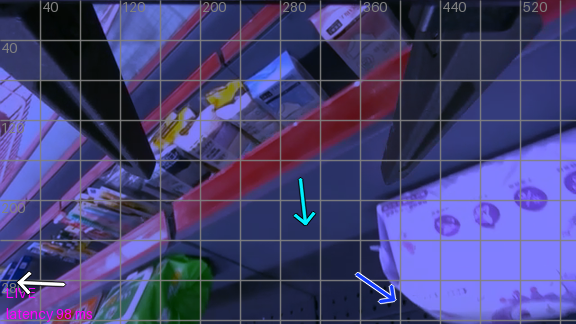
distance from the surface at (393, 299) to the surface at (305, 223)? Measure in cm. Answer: around 24.1 centimetres
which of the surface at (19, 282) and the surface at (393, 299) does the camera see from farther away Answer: the surface at (19, 282)
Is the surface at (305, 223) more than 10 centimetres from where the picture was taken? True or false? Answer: true
